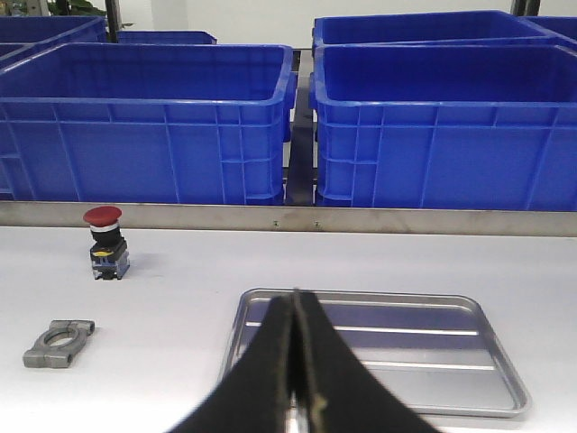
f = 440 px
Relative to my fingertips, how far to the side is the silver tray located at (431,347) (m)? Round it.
0.12 m to the right
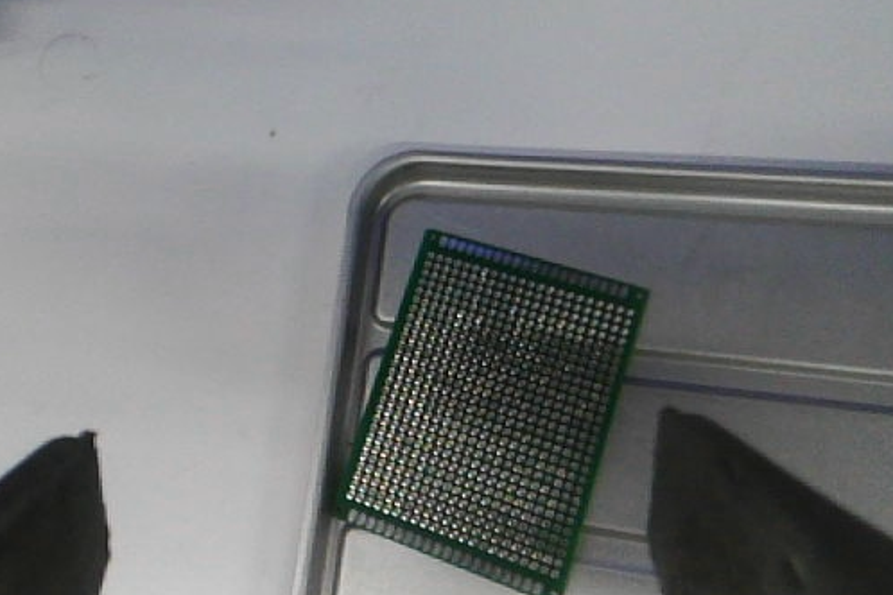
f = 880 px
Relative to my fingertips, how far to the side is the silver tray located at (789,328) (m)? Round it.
0.10 m to the right
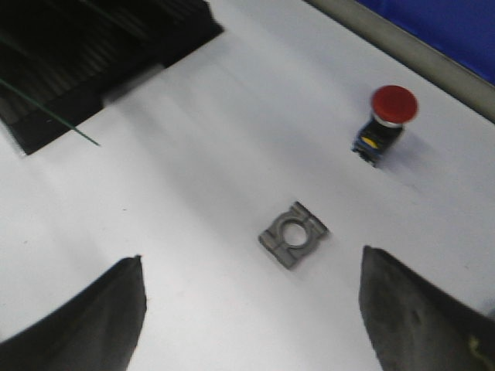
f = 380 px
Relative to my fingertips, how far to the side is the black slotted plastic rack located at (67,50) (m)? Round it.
0.19 m to the left
